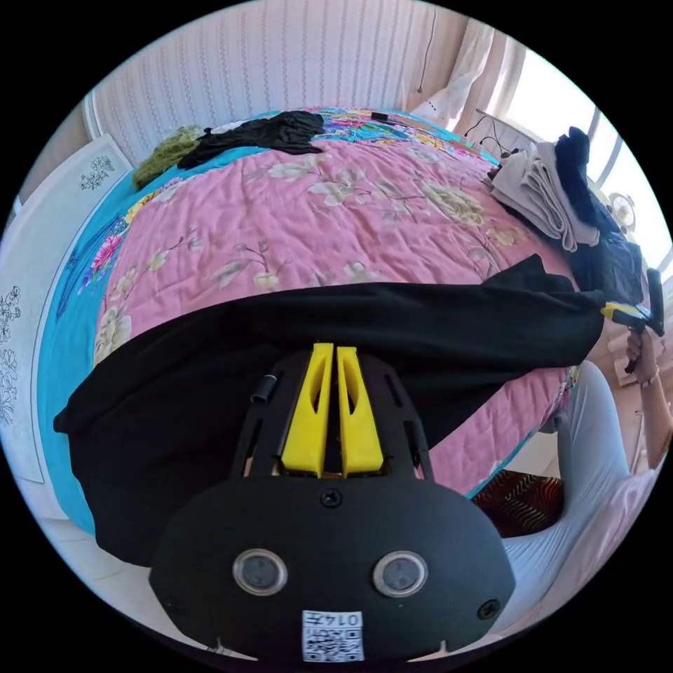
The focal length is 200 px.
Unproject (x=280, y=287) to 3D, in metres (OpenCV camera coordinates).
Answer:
(-0.072, -0.067, 0.230)

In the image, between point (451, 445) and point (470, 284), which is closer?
point (451, 445)

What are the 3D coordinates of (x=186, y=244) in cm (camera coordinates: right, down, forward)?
(-27.0, -17.3, 25.9)

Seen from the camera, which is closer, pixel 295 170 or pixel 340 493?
pixel 340 493

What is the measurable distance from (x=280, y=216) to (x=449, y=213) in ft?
1.15

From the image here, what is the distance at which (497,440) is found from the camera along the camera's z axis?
0.625 ft

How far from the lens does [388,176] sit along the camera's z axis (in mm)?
364

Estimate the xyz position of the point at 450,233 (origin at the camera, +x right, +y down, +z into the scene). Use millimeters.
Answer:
(211, -207, 308)

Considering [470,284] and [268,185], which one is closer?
[470,284]

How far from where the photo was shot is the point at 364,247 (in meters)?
0.27

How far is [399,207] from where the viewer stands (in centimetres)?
32.4

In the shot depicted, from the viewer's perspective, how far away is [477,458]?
0.603ft

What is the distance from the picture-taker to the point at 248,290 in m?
0.23

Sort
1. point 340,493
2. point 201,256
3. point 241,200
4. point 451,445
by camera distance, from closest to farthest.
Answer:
point 340,493
point 451,445
point 201,256
point 241,200

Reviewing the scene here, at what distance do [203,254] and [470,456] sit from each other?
47.1 cm

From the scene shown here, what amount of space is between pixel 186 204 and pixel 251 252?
30.1cm

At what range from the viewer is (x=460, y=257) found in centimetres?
28.5

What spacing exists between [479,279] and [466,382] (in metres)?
0.18

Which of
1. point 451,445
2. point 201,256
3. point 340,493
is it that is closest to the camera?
point 340,493

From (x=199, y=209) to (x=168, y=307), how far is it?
0.780 feet

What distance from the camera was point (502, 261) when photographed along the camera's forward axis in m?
0.29

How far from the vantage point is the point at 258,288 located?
22.9cm

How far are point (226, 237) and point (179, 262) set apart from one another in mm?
93
